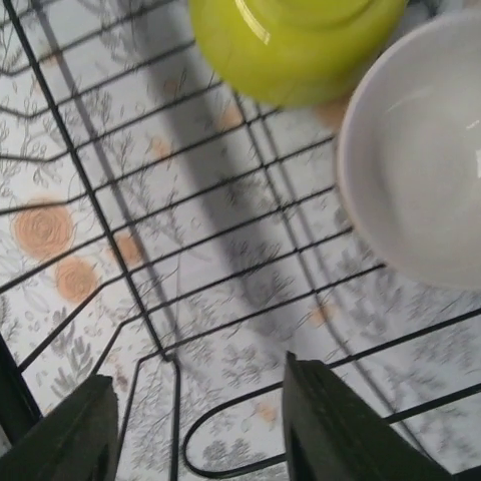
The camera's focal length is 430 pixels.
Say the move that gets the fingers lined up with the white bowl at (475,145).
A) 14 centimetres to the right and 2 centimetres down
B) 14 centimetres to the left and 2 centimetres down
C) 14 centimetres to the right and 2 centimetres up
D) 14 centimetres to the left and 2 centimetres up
C
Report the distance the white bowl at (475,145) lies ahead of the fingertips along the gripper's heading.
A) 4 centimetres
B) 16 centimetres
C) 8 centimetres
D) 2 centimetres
B
